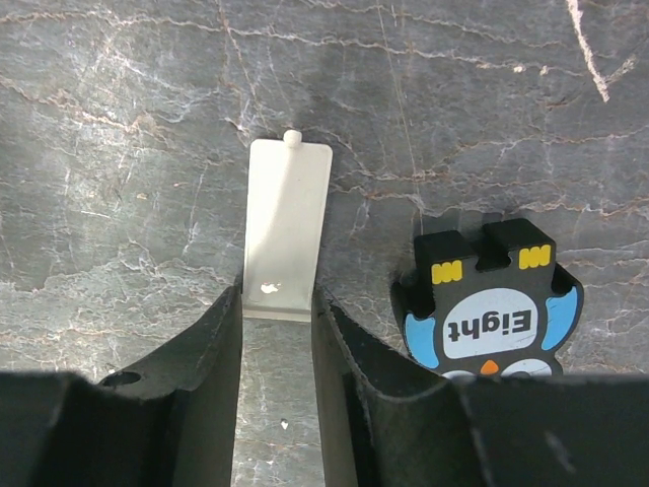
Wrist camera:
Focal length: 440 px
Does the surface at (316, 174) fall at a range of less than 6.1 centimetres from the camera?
no
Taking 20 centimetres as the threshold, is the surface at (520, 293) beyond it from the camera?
no
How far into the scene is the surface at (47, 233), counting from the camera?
about 13.5 centimetres
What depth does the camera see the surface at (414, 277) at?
about 15.2 centimetres
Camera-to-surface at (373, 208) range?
about 14.0 centimetres
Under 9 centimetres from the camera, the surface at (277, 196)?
no
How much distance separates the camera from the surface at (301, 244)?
about 14.3 centimetres
